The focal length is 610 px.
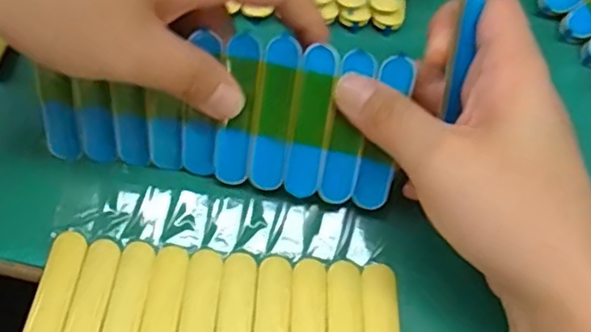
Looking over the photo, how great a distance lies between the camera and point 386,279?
26.3 centimetres

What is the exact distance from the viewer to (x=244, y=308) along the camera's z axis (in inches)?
9.84

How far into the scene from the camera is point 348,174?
0.862 feet

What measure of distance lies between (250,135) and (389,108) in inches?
2.30

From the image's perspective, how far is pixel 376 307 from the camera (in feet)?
0.838

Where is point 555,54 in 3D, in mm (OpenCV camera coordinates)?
(122, -51, 309)

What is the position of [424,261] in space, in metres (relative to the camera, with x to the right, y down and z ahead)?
(0.056, 0.043, 0.270)

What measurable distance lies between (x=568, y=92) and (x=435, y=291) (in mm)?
118

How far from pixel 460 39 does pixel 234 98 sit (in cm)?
8.9

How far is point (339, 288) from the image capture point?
0.259 meters

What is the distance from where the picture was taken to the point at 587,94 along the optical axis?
0.304m

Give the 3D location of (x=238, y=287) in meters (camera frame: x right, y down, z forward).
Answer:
(-0.025, 0.052, 0.255)

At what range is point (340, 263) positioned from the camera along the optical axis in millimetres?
265

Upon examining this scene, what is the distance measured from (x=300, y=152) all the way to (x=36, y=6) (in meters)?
0.116

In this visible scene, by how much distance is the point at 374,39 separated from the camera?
0.302m

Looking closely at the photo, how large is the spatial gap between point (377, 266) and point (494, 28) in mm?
104

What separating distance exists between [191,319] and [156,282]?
0.075 ft

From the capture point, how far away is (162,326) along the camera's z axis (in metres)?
0.242
